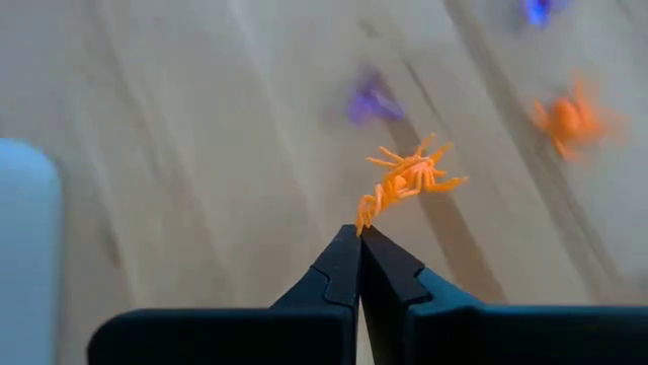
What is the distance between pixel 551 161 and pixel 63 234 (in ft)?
0.73

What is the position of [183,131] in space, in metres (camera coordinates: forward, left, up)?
(0.154, 0.069, 0.024)

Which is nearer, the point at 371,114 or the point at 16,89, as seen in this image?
the point at 371,114

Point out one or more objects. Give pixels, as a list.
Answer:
- orange spider trinket (407, 177)

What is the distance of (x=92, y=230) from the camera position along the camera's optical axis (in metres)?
0.16

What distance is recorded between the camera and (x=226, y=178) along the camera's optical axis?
5.86 inches

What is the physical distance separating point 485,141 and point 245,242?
0.363 ft

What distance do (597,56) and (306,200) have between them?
13.2 cm

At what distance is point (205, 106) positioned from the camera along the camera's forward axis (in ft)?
0.50

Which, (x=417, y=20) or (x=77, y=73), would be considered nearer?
(x=417, y=20)

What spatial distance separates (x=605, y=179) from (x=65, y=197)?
0.24 meters

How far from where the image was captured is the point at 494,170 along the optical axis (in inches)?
5.25

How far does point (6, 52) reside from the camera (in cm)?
17.2

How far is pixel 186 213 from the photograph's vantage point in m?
0.15

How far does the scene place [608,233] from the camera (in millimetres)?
125

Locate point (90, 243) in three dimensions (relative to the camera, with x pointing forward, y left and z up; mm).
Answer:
(156, 115, -29)

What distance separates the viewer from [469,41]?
13.9 centimetres
